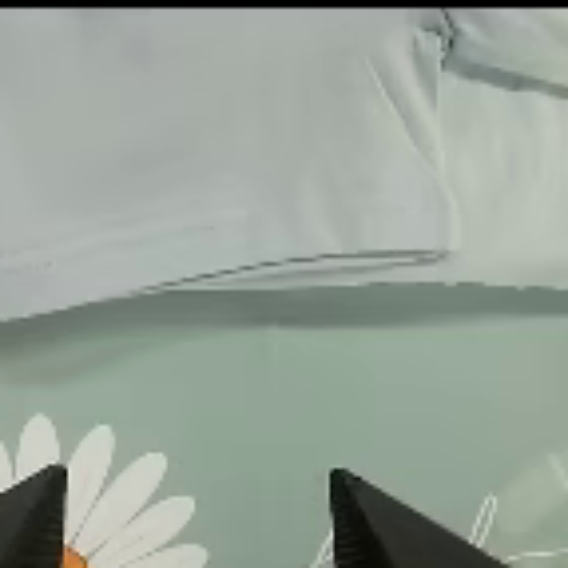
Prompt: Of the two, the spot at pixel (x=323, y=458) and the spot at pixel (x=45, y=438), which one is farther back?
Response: spot at pixel (x=323, y=458)

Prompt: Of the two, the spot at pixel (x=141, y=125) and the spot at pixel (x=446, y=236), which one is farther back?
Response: spot at pixel (x=446, y=236)

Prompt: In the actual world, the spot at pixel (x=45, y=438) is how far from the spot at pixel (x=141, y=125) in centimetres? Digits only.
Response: 10.9

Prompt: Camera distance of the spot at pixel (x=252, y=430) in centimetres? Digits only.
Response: 34.3

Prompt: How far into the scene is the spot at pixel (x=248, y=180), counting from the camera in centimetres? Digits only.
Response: 34.2

